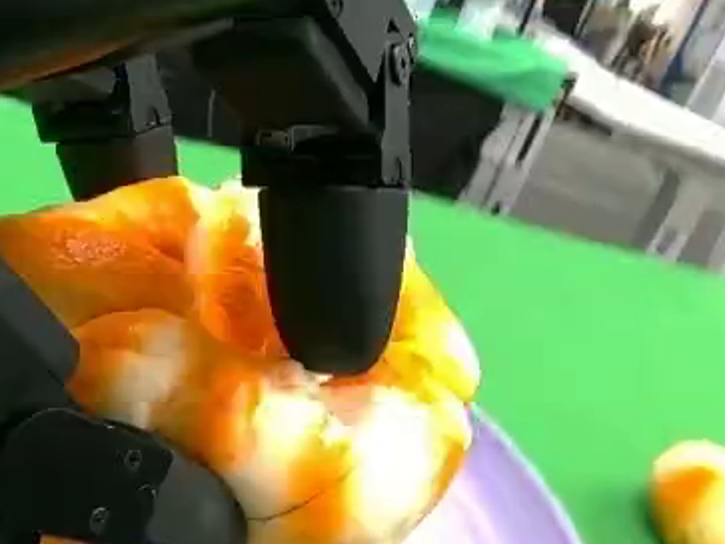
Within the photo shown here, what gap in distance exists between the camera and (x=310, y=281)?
0.126 metres

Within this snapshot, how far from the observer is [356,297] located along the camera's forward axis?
0.126 m

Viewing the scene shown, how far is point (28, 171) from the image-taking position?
0.355 metres

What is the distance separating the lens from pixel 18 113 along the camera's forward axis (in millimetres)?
418

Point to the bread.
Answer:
(270, 393)

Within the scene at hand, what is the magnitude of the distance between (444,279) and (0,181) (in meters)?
0.224

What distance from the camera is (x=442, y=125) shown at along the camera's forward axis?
0.989 m

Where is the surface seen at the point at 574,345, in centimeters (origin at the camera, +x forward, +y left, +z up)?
(40.5, -10.4, -3.6)

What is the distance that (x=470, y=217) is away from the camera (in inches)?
21.60

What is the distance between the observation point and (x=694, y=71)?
18.093ft

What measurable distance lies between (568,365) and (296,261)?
0.911 ft

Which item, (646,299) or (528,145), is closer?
(646,299)

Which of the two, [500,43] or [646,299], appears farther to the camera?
[500,43]

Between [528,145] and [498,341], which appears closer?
[498,341]

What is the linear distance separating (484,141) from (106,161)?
0.906 metres

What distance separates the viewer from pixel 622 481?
302mm

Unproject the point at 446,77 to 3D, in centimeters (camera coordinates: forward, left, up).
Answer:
(95.7, -10.1, 23.9)

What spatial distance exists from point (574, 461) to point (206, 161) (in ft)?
0.876
